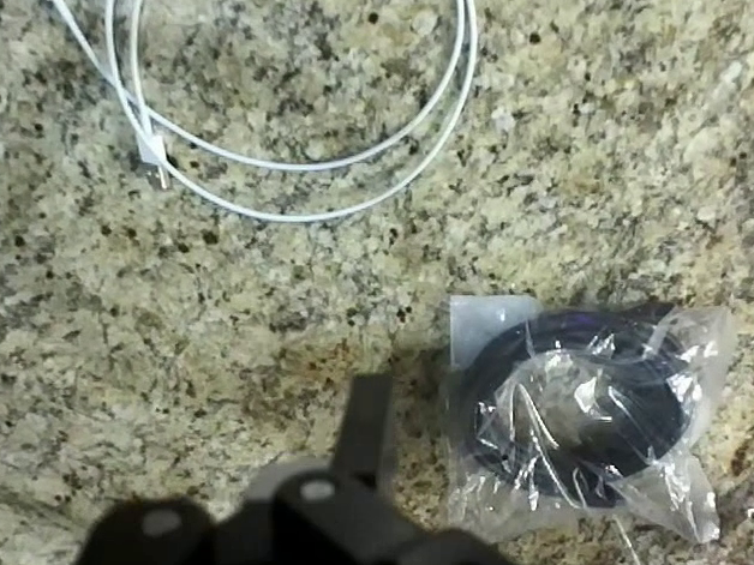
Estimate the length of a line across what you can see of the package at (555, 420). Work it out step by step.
Actual size ≈ 14.5 cm
Endpoints: (447, 415), (704, 428)
Apparent size = √((704 - 447)² + (428 - 415)²) = 257 px
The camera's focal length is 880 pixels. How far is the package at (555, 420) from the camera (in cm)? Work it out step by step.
Depth = focal length × actual size / apparent size = 880 × 14.5 / 257 = 49.6 cm
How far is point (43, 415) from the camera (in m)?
0.469
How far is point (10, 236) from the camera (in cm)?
43.0
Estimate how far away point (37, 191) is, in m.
0.420
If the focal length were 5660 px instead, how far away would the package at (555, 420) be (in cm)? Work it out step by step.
Depth = focal length × actual size / apparent size = 5660 × 14.5 / 257 = 319.3 cm
